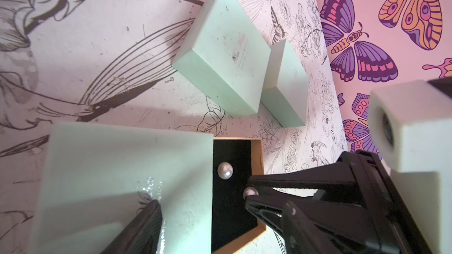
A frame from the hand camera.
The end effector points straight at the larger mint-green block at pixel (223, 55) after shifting 1 millimeter right and 64 millimeters up.
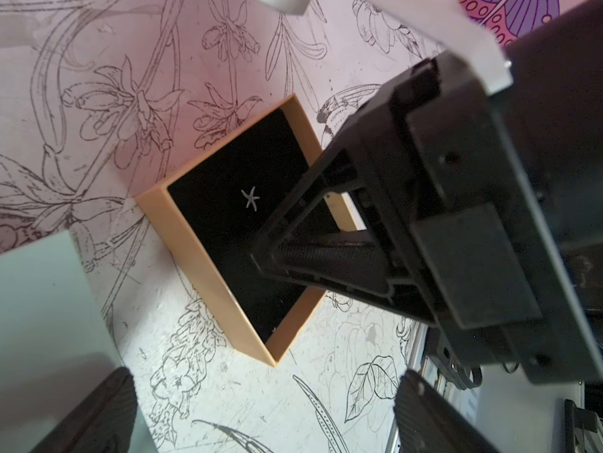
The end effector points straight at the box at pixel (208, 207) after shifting 26 millimeters left and 22 millimeters up.
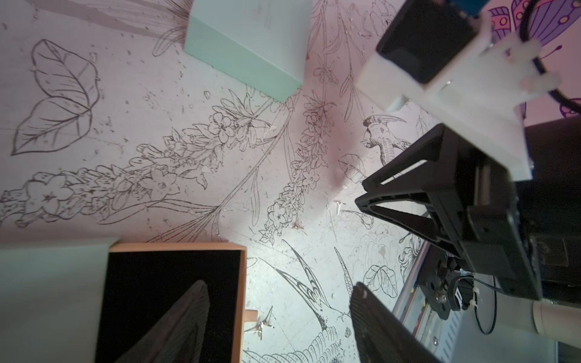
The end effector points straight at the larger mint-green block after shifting 23 millimeters left and 107 millimeters up.
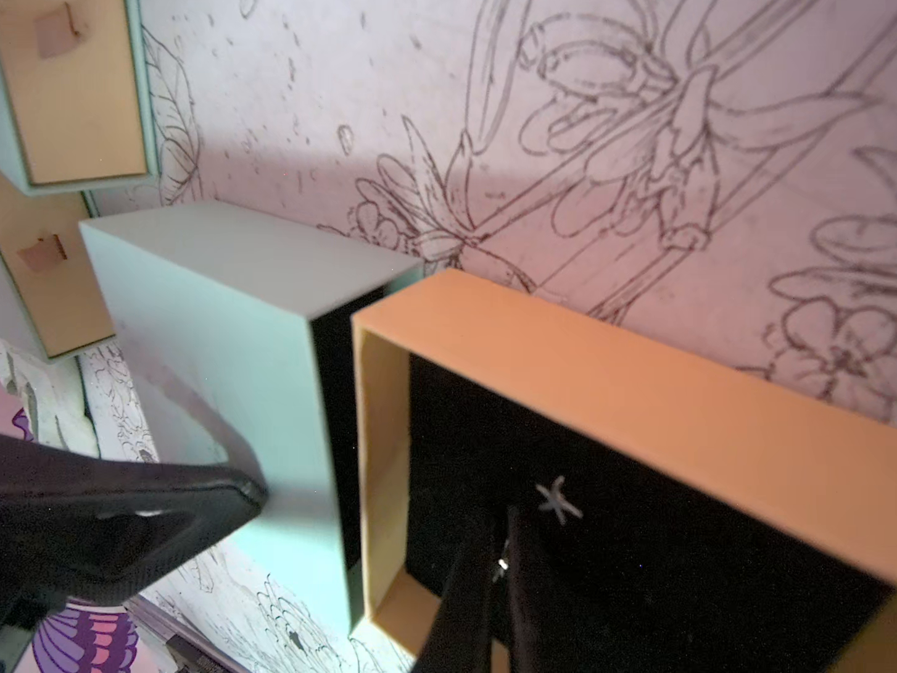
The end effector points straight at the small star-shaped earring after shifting 11 millimeters right and 18 millimeters up.
